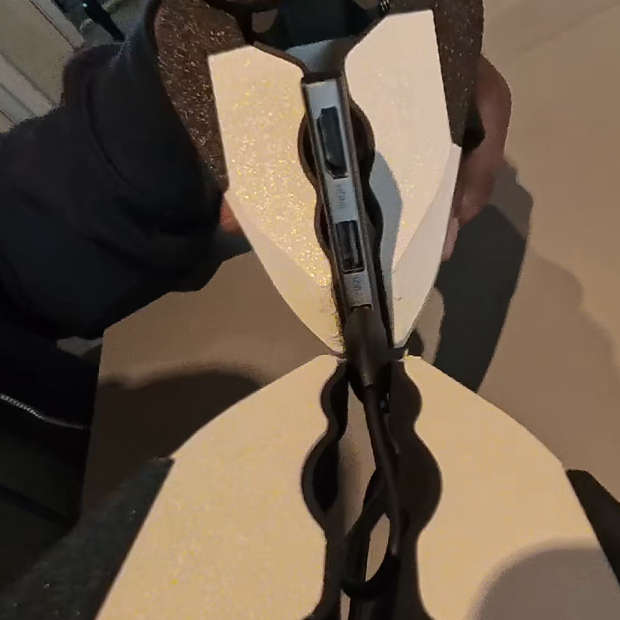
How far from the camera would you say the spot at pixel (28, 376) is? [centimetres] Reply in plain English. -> From where the picture was taken, the spot at pixel (28, 376) is about 33.5 centimetres away.
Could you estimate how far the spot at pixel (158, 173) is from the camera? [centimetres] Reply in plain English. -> The depth of the spot at pixel (158, 173) is 29.7 centimetres.
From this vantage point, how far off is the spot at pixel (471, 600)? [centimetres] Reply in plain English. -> The spot at pixel (471, 600) lies at roughly 6.8 centimetres from the camera.
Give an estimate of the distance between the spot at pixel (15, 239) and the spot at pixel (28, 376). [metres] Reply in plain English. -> The actual distance between the spot at pixel (15, 239) and the spot at pixel (28, 376) is close to 0.070 metres.
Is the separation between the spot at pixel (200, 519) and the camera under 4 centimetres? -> no
